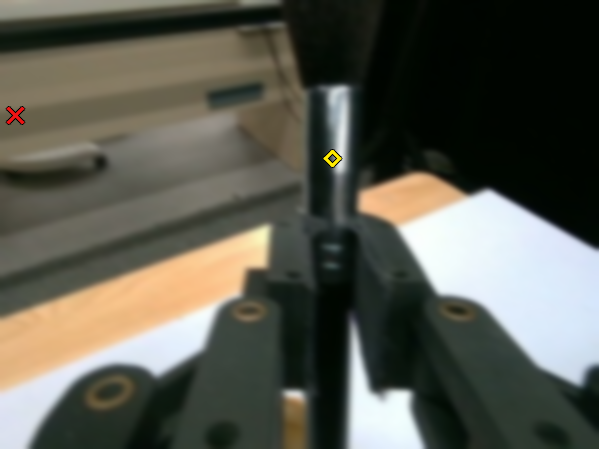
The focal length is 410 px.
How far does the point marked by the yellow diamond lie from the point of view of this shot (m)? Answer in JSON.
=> {"estimate_m": 0.082}
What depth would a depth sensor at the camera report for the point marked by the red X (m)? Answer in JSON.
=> {"estimate_m": 1.098}
